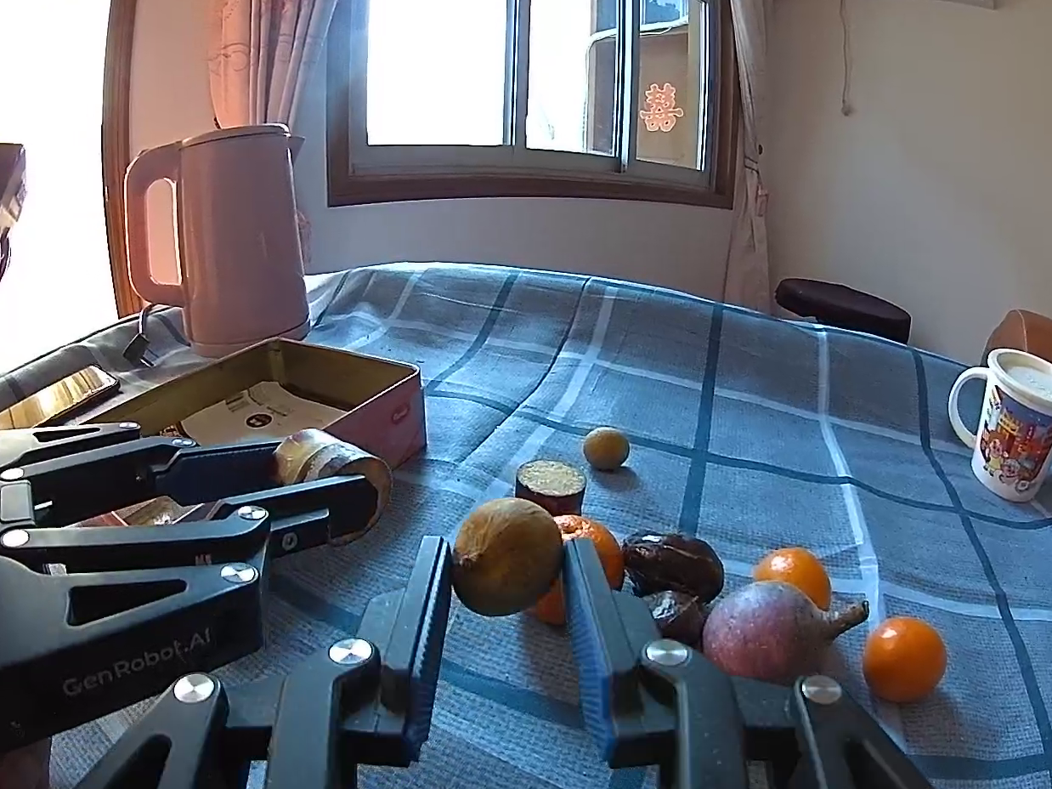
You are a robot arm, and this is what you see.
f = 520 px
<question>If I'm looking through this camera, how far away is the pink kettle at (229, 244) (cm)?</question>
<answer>43.9 cm from the camera.</answer>
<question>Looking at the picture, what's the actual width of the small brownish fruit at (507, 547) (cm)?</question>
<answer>The small brownish fruit at (507, 547): about 2.4 cm.</answer>
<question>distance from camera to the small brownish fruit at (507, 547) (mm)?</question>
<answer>I'd estimate 113 mm.</answer>
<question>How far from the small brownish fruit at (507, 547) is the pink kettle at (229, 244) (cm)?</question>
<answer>It comes to 46.5 cm.</answer>
